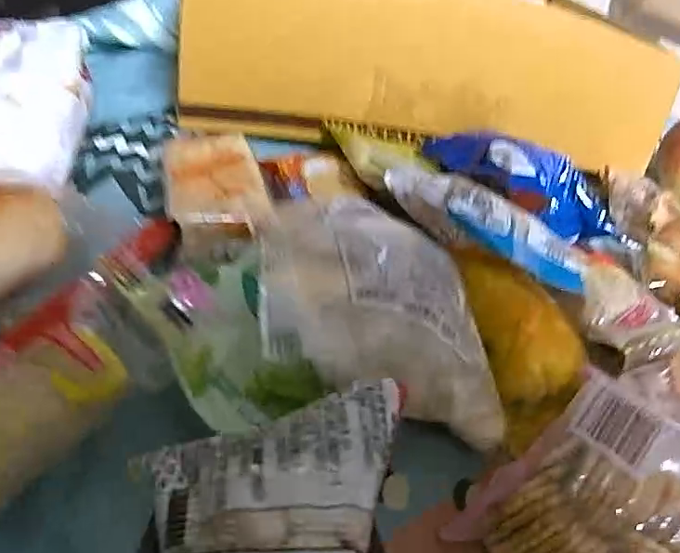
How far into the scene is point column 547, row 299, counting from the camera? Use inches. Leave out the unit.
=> 8.6
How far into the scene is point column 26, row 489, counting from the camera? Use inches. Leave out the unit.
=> 6.0
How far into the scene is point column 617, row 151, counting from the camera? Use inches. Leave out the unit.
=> 14.2
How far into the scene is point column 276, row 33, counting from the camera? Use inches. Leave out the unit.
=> 12.0
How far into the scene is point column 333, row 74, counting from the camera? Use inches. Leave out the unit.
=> 12.8
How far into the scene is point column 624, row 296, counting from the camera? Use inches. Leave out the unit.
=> 8.7
